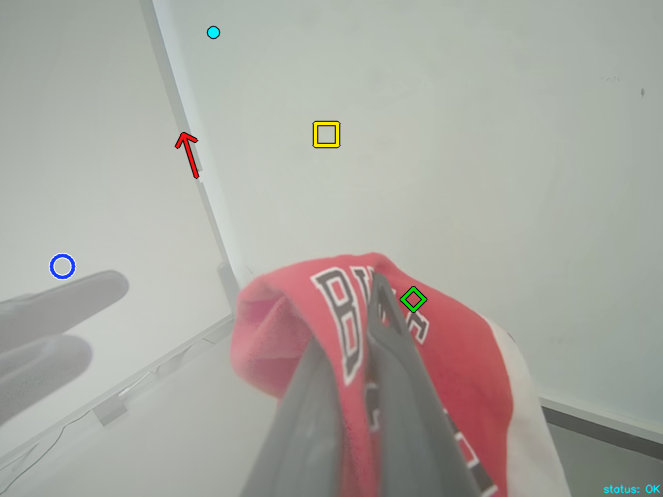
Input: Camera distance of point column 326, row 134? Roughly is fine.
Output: It's about 70cm away.
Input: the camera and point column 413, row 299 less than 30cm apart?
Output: yes
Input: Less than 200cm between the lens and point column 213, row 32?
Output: yes
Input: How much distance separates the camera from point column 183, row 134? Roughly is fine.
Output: Approximately 95cm.
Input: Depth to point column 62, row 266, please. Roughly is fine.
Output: I'd estimate 80cm.
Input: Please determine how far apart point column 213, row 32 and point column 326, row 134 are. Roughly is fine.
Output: They're about 36cm apart.
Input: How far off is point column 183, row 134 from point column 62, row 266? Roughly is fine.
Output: Best guess: 42cm.
